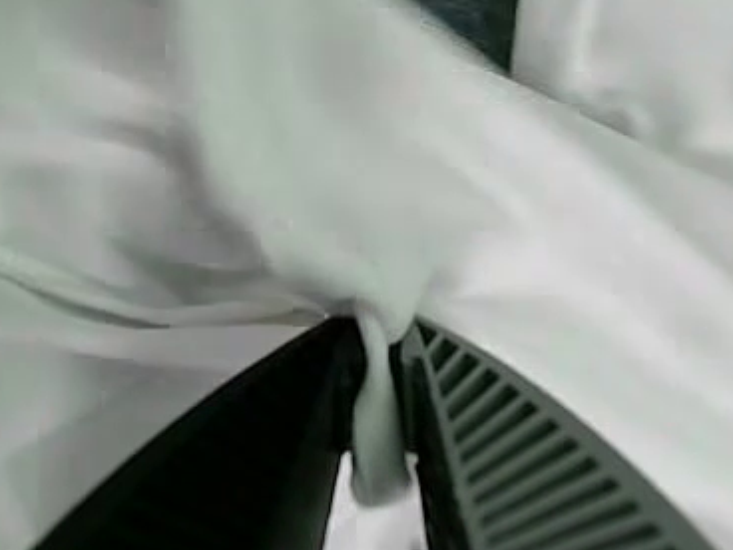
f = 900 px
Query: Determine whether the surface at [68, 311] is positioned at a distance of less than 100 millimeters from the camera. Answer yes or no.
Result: no
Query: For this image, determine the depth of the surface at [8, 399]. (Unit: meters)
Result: Roughly 0.185 meters.
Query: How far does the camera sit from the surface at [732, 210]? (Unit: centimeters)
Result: Looks like 16.7 centimeters.
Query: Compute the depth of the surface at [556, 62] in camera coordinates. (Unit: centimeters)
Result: That's 16.8 centimeters.
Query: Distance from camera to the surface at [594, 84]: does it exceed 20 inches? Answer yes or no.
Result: no
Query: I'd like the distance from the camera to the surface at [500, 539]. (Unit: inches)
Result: The camera is 3.2 inches from the surface at [500, 539].
